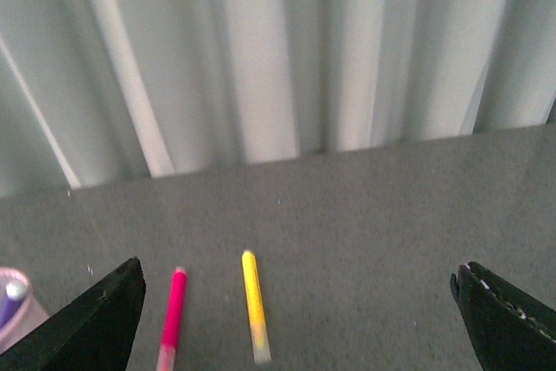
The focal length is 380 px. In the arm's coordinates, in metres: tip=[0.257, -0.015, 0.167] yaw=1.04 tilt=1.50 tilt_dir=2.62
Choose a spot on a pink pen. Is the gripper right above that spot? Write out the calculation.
Pink pen: pixel (171, 320)
Going straight down, the gripper lands: below the picture
Gap right in the picture ≈ -0.133 m
Gap up in the picture ≈ 0.178 m
Picture right, in the arm's axes = (cos(yaw), sin(yaw)) = (cos(1.04), sin(1.04)) = (0.506, 0.862)
Picture up, in the arm's axes = (-sin(yaw), cos(yaw)) = (-0.862, 0.506)
Move = gap right × picture right + gap up × picture up = -0.133 × (0.506, 0.862) + 0.178 × (-0.862, 0.506) = (-0.221, -0.025) m
New position = tip + move = (0.257, -0.015) + (-0.221, -0.025) = (0.036, -0.040) m
Length of the move = √((-0.221)² + (-0.025)²) = 0.222 m
Lined up (within 0.02 m)? 0.222 ≥ 0.02, so no
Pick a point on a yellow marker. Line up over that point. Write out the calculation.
Yellow marker: pixel (255, 303)
Going straight down, the gripper lands: below the picture
Gap right in the picture ≈ -0.045 m
Gap up in the picture ≈ 0.191 m
Picture right, in the arm's axes = (cos(yaw), sin(yaw)) = (cos(1.04), sin(1.04)) = (0.506, 0.862)
Picture up, in the arm's axes = (-sin(yaw), cos(yaw)) = (-0.862, 0.506)
Move = gap right × picture right + gap up × picture up = -0.045 × (0.506, 0.862) + 0.191 × (-0.862, 0.506) = (-0.187, 0.058) m
New position = tip + move = (0.257, -0.015) + (-0.187, 0.058) = (0.070, 0.043) m
Length of the move = √((-0.187)² + 0.058²) = 0.196 m
Lined up already (within 0.02 m)? 0.196 ≥ 0.02, so no
